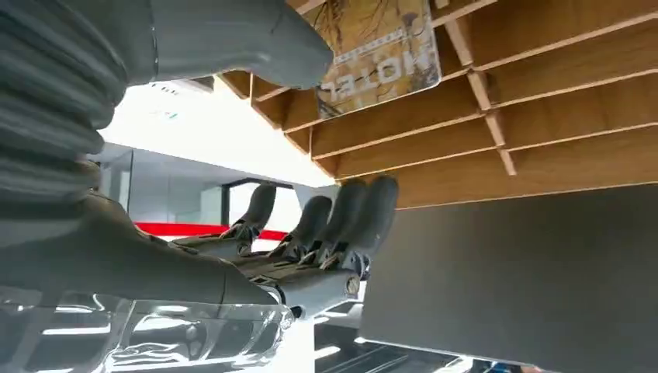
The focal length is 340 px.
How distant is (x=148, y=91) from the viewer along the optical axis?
281 millimetres

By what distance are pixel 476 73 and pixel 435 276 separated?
0.17 meters

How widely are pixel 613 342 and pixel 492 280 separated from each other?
0.07 m

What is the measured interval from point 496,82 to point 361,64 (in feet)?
0.20

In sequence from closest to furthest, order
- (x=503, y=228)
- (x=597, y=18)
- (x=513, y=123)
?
(x=597, y=18)
(x=513, y=123)
(x=503, y=228)

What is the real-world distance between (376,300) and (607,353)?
5.90 inches

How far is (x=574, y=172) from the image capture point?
0.17 metres

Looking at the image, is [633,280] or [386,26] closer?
[386,26]

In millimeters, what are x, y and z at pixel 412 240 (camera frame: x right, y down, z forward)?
(69, 43, 281)

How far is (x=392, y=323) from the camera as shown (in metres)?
0.27

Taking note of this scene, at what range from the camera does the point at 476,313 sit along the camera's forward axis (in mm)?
236

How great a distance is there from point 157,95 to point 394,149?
0.705 feet

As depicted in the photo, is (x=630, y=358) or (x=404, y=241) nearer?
(x=630, y=358)

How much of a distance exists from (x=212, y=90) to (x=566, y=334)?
0.32 m

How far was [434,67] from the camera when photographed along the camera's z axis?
0.12 metres

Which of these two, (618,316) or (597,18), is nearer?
(597,18)

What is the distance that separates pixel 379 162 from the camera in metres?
0.21

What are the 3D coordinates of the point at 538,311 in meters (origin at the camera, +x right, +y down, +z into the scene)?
(0.135, 0.080, 0.216)

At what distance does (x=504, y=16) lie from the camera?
12.7 centimetres

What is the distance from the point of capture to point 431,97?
6.52 inches

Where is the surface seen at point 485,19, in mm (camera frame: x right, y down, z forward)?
(61, -67, 131)

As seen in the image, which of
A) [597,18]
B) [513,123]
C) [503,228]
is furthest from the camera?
[503,228]

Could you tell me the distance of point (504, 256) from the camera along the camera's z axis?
0.24 meters
